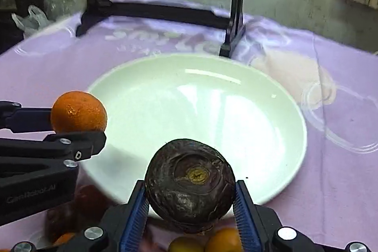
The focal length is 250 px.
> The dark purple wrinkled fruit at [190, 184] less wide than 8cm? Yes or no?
yes
